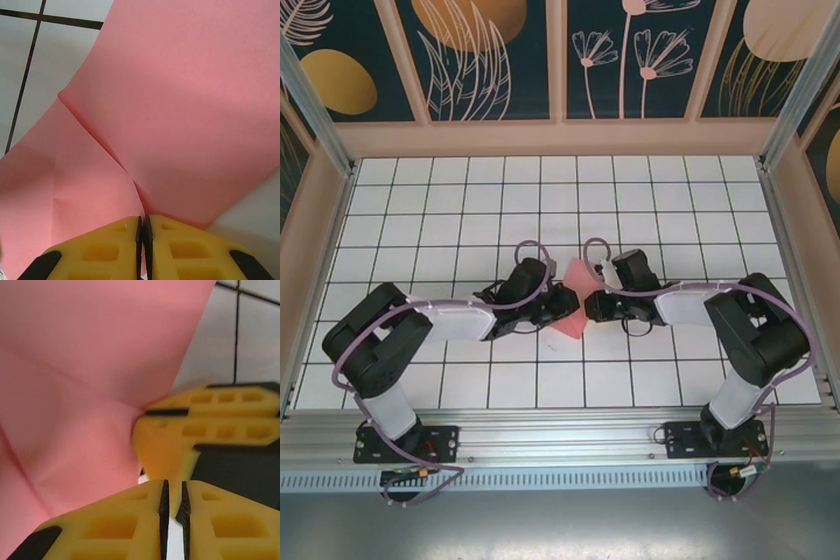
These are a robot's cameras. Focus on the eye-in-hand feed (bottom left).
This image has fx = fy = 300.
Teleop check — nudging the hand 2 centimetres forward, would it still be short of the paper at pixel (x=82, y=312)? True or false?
True
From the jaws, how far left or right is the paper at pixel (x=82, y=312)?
36 millimetres to the left, roughly.
